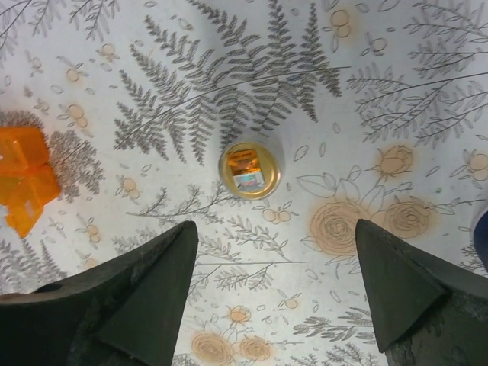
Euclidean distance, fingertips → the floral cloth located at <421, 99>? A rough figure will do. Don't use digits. eleven centimetres
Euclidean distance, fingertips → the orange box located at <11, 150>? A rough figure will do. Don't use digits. twenty centimetres
